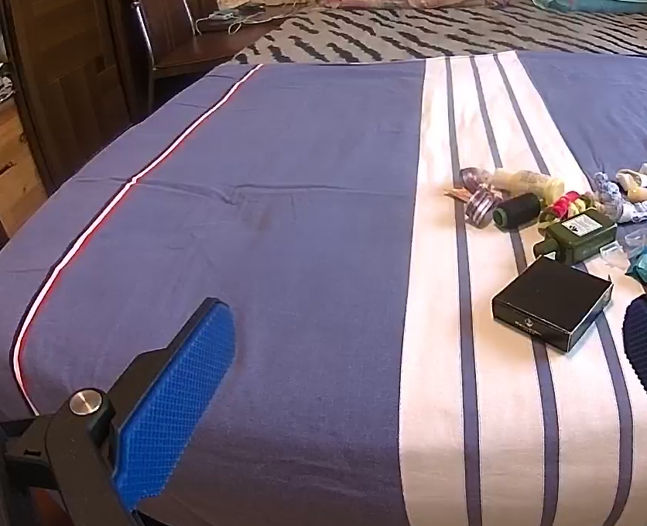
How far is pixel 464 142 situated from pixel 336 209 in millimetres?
223

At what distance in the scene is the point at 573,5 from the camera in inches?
50.04

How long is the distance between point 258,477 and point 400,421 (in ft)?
0.387

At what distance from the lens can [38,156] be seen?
4.250 ft

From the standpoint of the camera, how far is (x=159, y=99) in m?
1.626

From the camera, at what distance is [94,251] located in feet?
1.667

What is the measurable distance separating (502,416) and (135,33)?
171.5 centimetres

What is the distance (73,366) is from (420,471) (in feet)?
1.020

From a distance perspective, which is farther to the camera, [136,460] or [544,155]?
[544,155]

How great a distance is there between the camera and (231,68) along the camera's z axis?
1.030 m

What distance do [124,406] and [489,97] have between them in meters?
0.769

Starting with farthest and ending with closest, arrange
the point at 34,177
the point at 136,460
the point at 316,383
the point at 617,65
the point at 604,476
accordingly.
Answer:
the point at 34,177 > the point at 617,65 > the point at 316,383 > the point at 604,476 > the point at 136,460

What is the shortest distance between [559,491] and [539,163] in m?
0.395

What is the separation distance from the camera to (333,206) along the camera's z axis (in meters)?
0.525

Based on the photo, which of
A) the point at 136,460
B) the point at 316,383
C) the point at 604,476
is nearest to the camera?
the point at 136,460

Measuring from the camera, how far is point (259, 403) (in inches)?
13.51

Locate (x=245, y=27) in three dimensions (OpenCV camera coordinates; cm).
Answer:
(-34.6, -90.4, 171.6)

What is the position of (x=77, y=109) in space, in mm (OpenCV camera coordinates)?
(-854, -451, 1393)

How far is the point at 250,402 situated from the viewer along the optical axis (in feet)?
1.131

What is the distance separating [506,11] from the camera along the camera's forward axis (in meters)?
1.296

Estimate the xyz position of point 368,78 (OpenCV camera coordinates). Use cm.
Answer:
(8.1, -35.6, 87.5)

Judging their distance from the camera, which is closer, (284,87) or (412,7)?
(284,87)

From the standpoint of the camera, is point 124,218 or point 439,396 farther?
point 124,218
